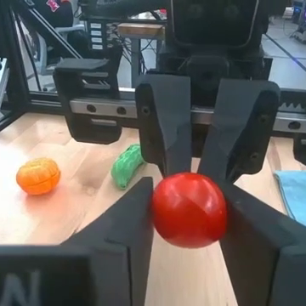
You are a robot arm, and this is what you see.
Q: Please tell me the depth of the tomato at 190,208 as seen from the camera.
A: Depth: 0.085 m.
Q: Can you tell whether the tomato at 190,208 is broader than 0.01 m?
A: yep
